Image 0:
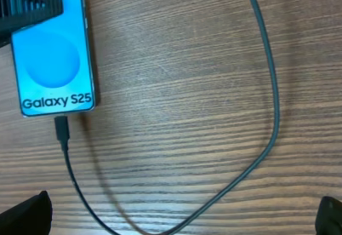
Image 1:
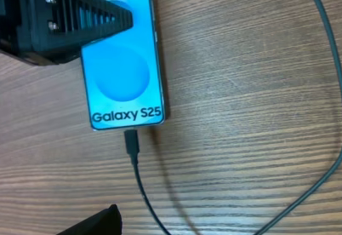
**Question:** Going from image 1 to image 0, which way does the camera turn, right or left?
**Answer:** right

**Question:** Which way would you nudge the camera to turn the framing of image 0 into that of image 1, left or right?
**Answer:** left

